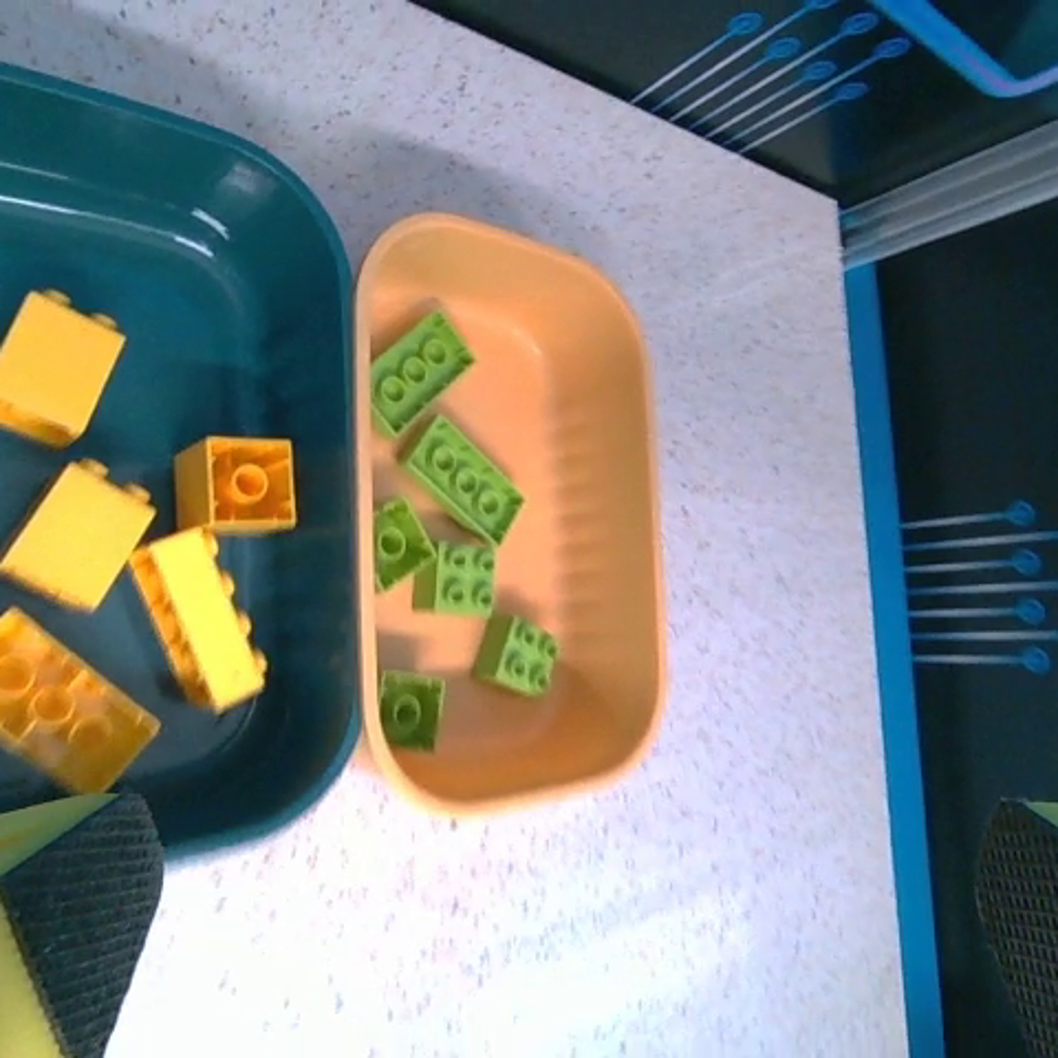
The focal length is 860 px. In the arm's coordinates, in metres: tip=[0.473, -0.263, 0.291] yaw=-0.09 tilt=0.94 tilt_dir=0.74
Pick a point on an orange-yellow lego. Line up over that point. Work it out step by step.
Orange-yellow lego: at (18, 688)
Going straight down, the gripper lands at: (52, 724)
Gap right in the image ≈ -0.011 m
Gap up in the image ≈ 0.011 m
Image right, in the arm's axes = (cos(yaw), sin(yaw)) = (cos(-0.09), sin(-0.09)) = (0.996, -0.090)
Image up, in the arm's axes = (-sin(yaw), cos(yaw)) = (0.090, 0.996)
Move = gap right · image right + gap up · image up = -0.011 · (0.996, -0.090) + 0.011 · (0.090, 0.996) = (-0.010, 0.012) m
New position = tip + move = (0.473, -0.263) + (-0.010, 0.012) = (0.463, -0.251) m
Distance to move = √((-0.010)² + 0.012²) = 0.016 m
Lined up to begin with (within 0.02 m)? 0.016 < 0.02, so yes
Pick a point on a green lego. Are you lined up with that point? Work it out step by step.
Green lego: at (426, 362)
Going straight down, the gripper lands at: (52, 724)
Gap right in the image ≈ 0.141 m
Gap up in the image ≈ 0.160 m
Image right, in the arm's axes = (cos(yaw), sin(yaw)) = (cos(-0.09), sin(-0.09)) = (0.996, -0.090)
Image up, in the arm's axes = (-sin(yaw), cos(yaw)) = (0.090, 0.996)
Move = gap right · image right + gap up · image up = 0.141 · (0.996, -0.090) + 0.160 · (0.090, 0.996) = (0.155, 0.147) m
New position = tip + move = (0.473, -0.263) + (0.155, 0.147) = (0.628, -0.116) m
Distance to move = √(0.155² + 0.147²) = 0.214 m
Lined up (within 0.02 m)? 0.214 ≥ 0.02, so no
